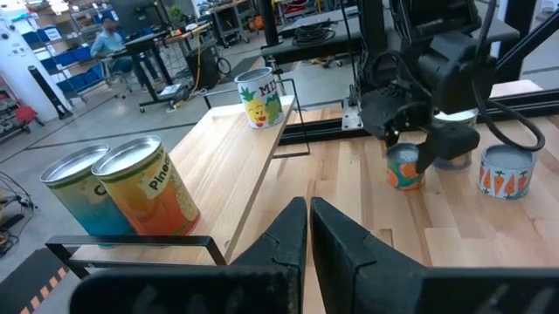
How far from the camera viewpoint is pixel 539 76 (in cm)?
233.3

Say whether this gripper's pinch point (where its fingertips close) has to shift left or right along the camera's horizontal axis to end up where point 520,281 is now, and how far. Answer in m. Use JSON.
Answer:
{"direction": "right", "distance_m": 0.020}

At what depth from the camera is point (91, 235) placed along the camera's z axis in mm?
311

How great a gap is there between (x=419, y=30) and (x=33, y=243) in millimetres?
2730

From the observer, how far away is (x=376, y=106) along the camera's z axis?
1.334 ft

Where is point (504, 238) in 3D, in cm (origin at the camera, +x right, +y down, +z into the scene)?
(29.2, 10.3, 36.6)

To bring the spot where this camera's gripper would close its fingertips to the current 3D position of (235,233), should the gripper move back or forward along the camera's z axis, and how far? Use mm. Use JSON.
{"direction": "forward", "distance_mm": 182}

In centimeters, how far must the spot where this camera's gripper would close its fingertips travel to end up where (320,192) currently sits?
43.0

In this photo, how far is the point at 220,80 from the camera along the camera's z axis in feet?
13.860

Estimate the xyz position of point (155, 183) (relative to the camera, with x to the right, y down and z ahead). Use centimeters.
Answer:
(-12.0, 2.3, 26.6)

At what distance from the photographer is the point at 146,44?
364.9cm

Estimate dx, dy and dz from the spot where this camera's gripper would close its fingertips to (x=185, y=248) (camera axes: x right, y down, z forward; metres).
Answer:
(-0.107, 0.070, 0.174)

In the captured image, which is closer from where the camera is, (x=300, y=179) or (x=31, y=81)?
(x=300, y=179)

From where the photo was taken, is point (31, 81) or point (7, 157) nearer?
point (7, 157)

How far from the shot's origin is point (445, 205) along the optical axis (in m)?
0.434

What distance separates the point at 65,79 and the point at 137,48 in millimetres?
2143

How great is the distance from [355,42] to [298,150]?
479mm

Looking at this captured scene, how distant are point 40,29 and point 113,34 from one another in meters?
1.414

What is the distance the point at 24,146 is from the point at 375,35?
17.068 ft

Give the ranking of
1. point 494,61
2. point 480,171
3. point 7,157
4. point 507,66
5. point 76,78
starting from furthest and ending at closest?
point 76,78 → point 7,157 → point 507,66 → point 480,171 → point 494,61

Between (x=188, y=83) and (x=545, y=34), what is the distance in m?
4.024

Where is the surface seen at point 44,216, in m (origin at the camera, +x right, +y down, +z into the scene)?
(-1.987, 0.477, 2.336)

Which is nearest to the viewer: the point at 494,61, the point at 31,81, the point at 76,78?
the point at 494,61

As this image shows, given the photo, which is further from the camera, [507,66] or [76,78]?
[76,78]

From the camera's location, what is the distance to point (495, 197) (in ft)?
1.384

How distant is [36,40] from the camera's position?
448.2 cm

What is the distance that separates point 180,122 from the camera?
3.296 meters
